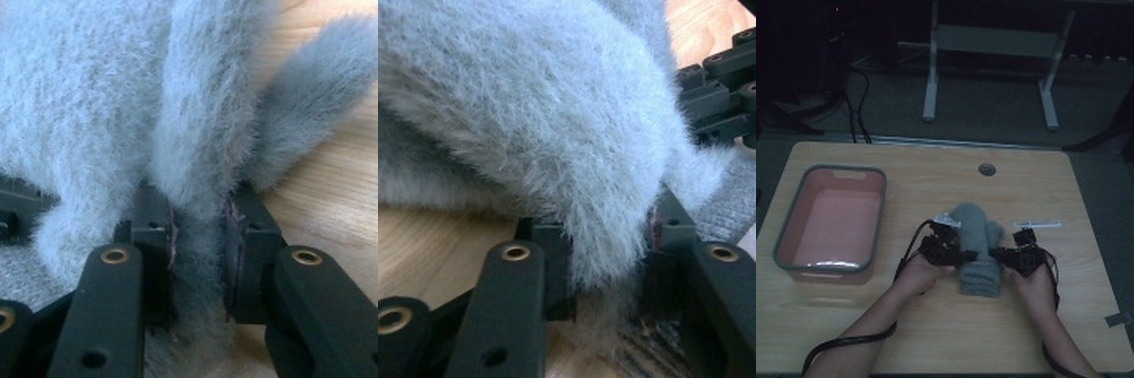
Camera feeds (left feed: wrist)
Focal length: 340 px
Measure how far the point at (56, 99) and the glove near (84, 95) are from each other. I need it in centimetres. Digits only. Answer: 0.7
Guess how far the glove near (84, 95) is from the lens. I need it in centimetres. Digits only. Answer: 8.0
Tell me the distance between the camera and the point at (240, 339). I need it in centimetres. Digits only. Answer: 9.0
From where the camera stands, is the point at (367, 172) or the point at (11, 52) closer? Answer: point at (11, 52)
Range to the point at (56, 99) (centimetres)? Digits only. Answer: 7.9
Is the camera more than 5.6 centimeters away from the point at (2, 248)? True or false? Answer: true
